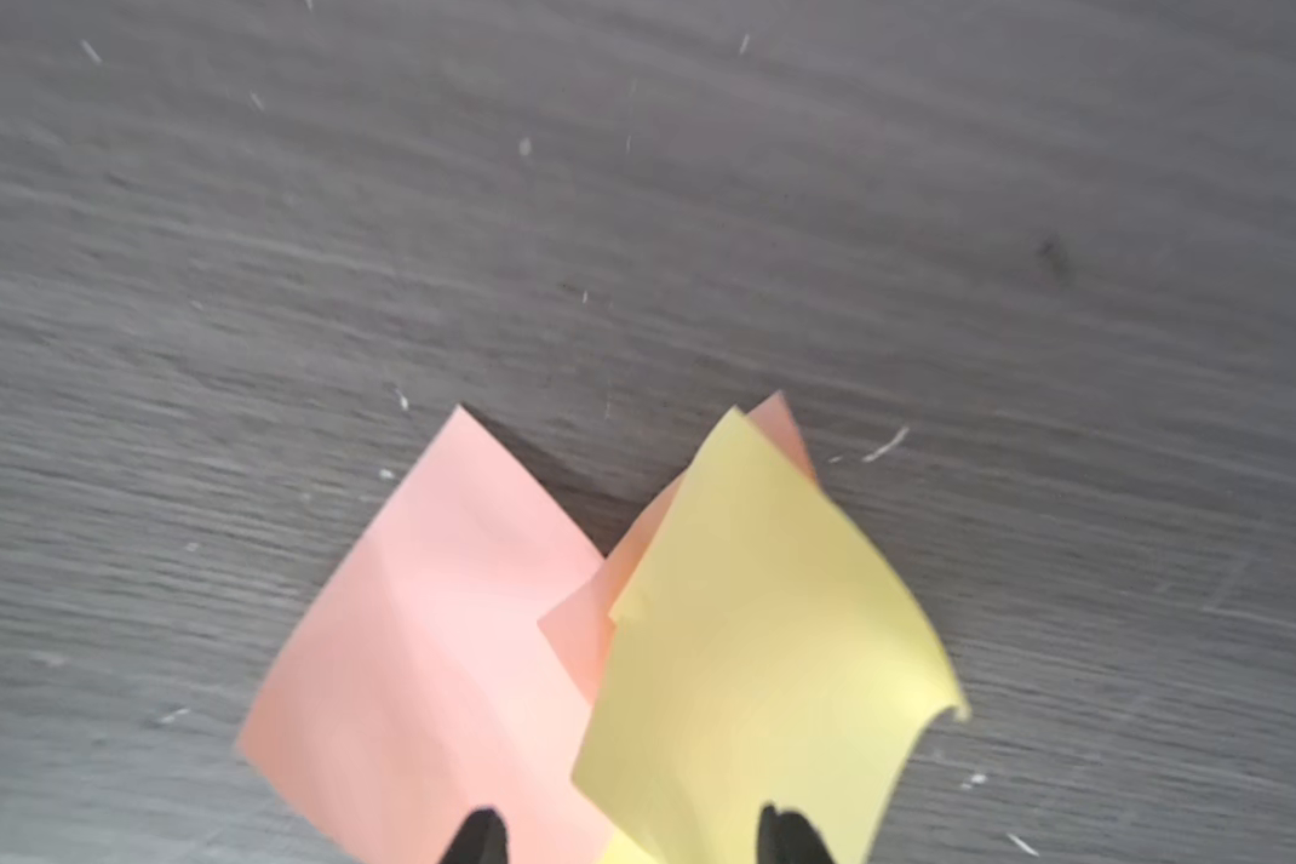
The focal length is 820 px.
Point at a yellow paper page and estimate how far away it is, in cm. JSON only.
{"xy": [776, 673], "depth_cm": 15.4}
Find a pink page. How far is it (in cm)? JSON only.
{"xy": [420, 708], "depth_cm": 15.8}
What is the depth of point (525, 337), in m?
0.176
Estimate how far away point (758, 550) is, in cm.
15.9
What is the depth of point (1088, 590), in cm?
19.0
